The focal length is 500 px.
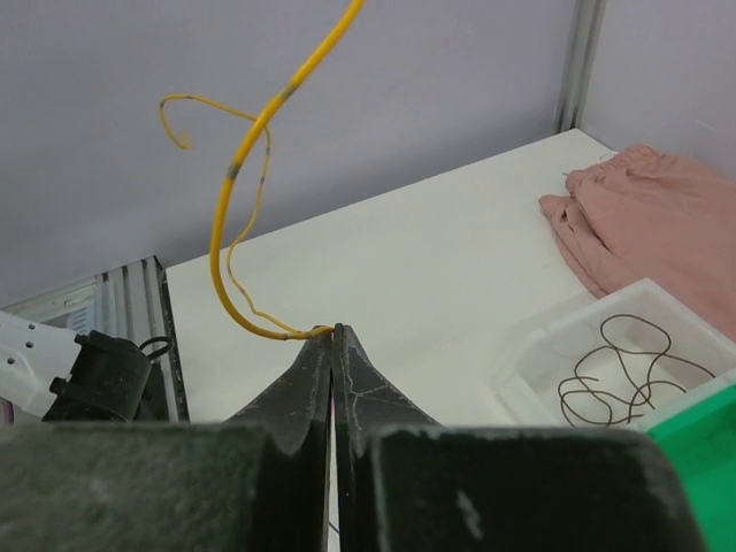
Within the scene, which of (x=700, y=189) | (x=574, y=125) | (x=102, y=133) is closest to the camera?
(x=102, y=133)

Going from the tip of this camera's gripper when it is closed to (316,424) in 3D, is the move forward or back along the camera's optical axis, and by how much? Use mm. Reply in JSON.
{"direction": "back", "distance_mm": 76}

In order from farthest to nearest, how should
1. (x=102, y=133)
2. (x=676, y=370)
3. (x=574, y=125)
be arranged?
(x=574, y=125)
(x=102, y=133)
(x=676, y=370)

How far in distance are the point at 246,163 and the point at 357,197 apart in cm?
19.6

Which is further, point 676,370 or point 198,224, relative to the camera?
point 198,224

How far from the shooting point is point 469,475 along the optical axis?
32 millimetres

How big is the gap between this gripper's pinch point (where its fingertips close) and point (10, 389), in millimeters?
357

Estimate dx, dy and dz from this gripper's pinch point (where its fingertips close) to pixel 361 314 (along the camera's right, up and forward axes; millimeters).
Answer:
(2, -30, 462)

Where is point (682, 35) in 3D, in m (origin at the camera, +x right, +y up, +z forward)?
(0.396, 0.305, 0.650)

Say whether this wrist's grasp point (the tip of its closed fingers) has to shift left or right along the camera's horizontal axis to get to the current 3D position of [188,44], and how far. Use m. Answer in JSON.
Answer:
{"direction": "left", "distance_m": 0.203}

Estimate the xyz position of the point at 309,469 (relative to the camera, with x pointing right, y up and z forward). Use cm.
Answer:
(-0.5, -1.8, 4.5)

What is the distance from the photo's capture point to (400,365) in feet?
1.818

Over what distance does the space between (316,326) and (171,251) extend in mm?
295

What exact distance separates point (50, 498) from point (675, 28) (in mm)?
817

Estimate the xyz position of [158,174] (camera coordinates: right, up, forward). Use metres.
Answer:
(-0.287, 0.139, 0.661)

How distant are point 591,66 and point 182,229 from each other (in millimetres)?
683

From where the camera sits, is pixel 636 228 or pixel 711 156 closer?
pixel 636 228

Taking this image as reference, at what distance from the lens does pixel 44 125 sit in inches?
22.29

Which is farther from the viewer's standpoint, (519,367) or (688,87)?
(688,87)

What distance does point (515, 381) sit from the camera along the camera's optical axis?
480 mm

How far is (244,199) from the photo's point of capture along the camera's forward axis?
738 millimetres

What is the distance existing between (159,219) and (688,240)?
68.2 centimetres

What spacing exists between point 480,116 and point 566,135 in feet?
0.487

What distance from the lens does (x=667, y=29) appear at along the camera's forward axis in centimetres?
66.6

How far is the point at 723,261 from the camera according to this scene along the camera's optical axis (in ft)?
1.870

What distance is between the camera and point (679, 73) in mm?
673

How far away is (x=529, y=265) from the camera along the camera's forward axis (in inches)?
25.24
